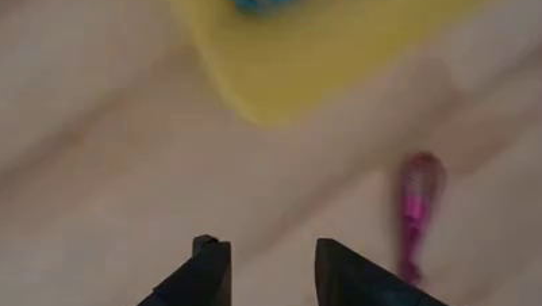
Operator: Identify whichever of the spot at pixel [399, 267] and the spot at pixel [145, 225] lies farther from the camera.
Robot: spot at pixel [399, 267]
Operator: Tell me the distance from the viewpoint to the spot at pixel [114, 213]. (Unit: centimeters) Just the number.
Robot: 27.1
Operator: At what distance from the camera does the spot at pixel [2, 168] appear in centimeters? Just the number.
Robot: 25.1
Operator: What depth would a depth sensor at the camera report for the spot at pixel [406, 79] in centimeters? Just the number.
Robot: 32.0
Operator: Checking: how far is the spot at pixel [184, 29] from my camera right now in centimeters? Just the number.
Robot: 27.5
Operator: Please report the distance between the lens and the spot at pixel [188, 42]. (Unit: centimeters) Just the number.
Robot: 27.6
